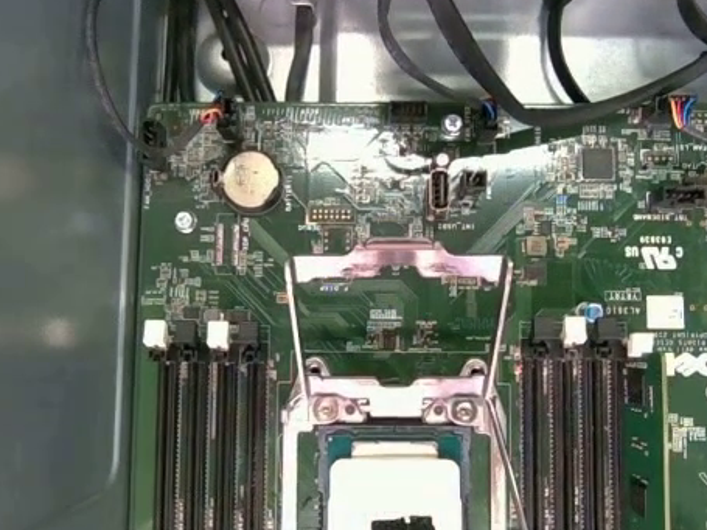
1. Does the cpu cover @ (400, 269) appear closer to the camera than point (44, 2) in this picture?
no
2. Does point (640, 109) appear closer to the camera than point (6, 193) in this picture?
no
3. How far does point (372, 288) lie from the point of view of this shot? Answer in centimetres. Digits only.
21.6
